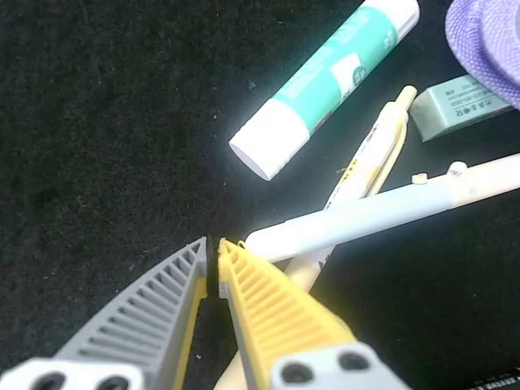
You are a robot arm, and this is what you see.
From the look of it, the pale green eraser block is 13.1 centimeters from the camera.
A gripper closing on the pale green eraser block needs an opening of about 1.7 centimeters.
The slim yellow pen lies at roughly 13.4 centimeters from the camera.
